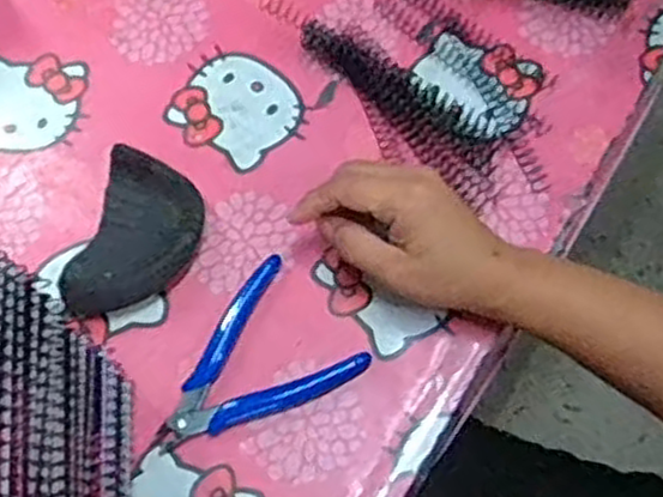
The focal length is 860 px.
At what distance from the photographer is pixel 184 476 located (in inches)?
18.80

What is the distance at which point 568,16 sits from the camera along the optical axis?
57.6cm

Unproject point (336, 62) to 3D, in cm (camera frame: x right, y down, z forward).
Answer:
(0.3, -12.1, 56.1)

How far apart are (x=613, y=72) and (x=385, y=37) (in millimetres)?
150

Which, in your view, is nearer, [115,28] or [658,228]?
[115,28]

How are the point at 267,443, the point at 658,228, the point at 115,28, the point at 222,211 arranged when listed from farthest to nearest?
the point at 658,228 > the point at 115,28 > the point at 222,211 > the point at 267,443

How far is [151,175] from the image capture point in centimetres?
52.7

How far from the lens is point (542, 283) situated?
0.462 metres

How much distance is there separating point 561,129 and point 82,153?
30.5cm

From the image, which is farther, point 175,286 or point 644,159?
point 644,159

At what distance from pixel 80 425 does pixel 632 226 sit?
3.901ft

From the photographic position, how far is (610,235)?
55.82 inches

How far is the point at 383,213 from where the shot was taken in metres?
0.454

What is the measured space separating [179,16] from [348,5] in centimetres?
11.5

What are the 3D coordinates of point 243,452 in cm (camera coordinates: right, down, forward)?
(-4.8, 11.3, 48.0)

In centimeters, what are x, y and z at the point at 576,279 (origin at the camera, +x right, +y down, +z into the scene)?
(13.3, 1.7, 46.6)

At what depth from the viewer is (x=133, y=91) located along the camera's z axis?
0.571 m

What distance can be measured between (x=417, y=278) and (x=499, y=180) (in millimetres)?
110

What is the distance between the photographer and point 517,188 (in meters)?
0.529

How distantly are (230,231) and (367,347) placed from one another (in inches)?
4.37

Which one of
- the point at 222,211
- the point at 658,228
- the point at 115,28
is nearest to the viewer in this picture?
the point at 222,211

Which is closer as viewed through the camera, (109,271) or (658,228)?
(109,271)

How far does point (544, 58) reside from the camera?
56.5 cm
